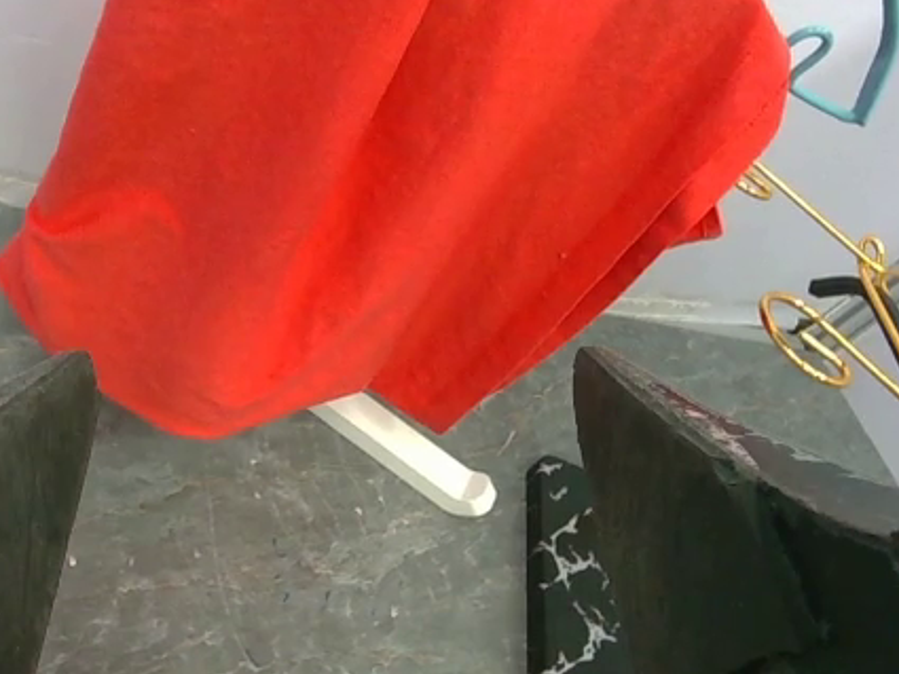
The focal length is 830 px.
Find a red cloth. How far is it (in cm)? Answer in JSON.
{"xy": [402, 104], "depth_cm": 36.3}
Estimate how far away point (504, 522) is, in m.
0.606
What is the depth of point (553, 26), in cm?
32.8
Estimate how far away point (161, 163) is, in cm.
38.6
